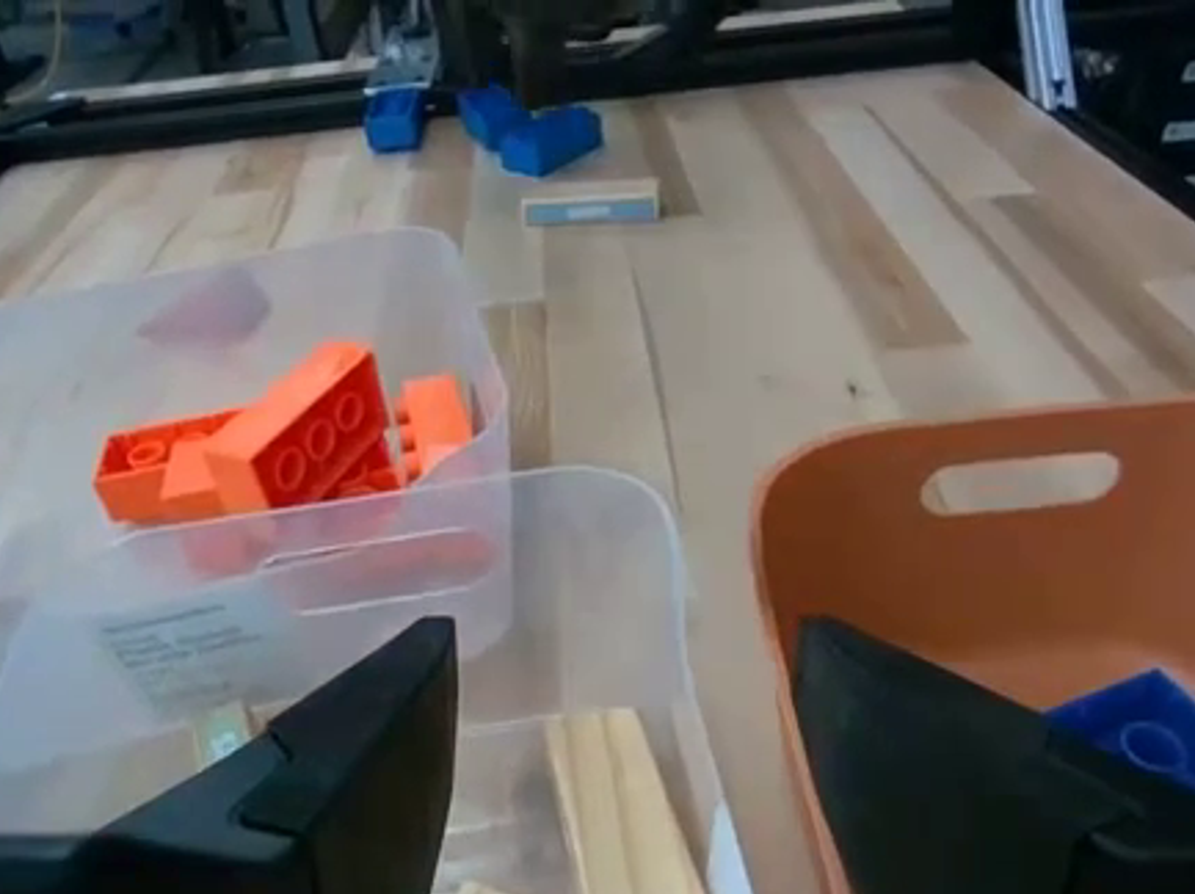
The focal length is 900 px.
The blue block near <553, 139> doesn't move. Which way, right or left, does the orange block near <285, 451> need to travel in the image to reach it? Right.
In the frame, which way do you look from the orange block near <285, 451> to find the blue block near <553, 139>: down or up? Up.
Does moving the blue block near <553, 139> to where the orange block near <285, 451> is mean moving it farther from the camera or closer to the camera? Closer.
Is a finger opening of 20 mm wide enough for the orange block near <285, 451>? No.
